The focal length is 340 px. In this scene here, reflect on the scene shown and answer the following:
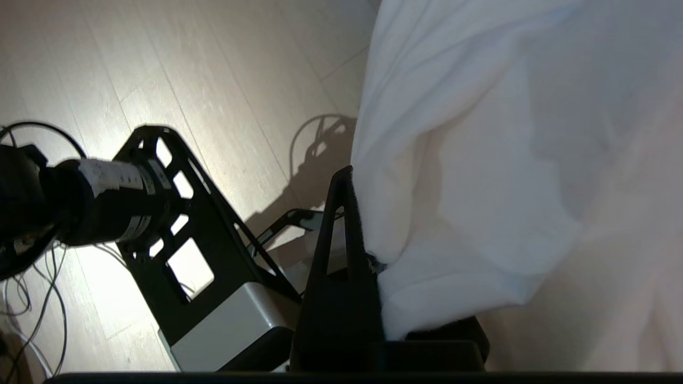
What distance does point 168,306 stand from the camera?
389 millimetres

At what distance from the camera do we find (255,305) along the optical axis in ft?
1.165

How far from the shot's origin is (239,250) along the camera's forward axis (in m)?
0.381

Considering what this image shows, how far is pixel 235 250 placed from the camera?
0.379 meters

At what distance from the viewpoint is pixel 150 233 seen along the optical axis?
1.329 ft

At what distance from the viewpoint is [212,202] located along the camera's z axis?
0.397m

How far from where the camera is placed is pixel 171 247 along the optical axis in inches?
15.96

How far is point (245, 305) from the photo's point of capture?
358mm
